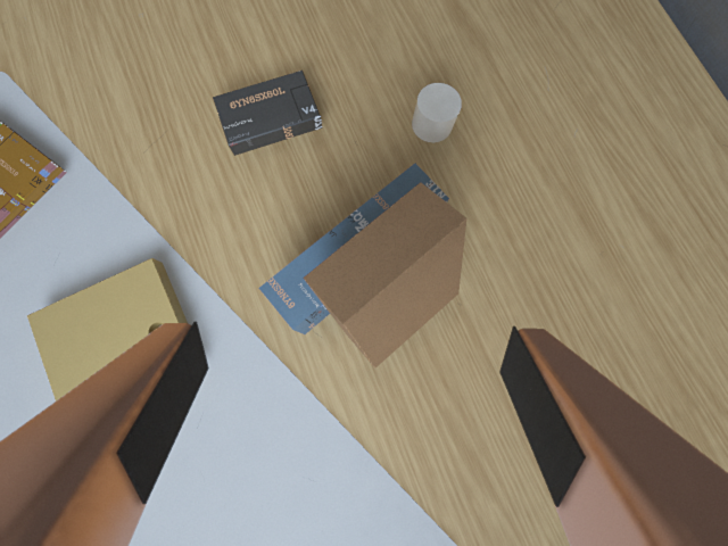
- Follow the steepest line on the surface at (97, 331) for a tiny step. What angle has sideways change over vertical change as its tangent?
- 90 degrees
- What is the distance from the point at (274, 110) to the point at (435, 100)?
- 11.7cm
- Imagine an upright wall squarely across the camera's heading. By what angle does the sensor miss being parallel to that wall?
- 78 degrees
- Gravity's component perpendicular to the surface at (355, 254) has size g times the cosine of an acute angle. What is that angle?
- 18 degrees
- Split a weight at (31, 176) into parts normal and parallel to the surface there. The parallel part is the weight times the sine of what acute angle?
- 0 degrees
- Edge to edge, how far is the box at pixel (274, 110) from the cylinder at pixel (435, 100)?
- 7.0cm
